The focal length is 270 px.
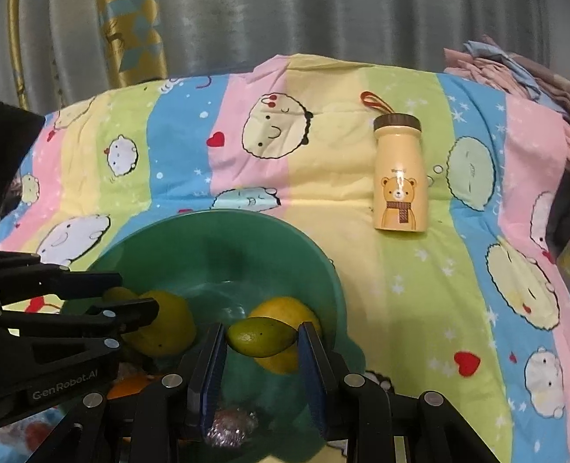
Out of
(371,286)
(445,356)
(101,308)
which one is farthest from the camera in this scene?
(371,286)

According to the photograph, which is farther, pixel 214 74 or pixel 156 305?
pixel 214 74

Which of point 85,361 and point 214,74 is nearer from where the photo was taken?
point 85,361

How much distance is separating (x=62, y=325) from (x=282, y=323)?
0.328ft

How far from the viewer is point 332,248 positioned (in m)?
0.30

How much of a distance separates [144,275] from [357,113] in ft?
1.06

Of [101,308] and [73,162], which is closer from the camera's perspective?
[101,308]

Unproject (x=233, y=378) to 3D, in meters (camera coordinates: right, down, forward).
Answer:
(-0.038, 0.111, 0.182)

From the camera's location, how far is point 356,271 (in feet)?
0.88

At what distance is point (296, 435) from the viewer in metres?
0.09

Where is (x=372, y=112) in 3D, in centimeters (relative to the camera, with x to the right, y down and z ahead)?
(12.0, -16.2, 32.9)

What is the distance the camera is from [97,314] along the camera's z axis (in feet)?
0.36

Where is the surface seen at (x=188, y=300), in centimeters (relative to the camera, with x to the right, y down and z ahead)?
(-9.0, 6.4, 23.6)

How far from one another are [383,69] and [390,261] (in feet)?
0.95

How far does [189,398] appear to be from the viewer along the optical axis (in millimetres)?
66

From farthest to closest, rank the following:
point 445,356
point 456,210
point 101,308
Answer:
1. point 456,210
2. point 445,356
3. point 101,308

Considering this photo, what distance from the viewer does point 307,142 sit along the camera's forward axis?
349 mm

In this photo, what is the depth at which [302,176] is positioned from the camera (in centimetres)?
36.6

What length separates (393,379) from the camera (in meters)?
0.17

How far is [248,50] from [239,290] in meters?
0.72

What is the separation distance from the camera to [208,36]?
615 mm

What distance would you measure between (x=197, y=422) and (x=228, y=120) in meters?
0.38

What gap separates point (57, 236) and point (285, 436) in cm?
49.3
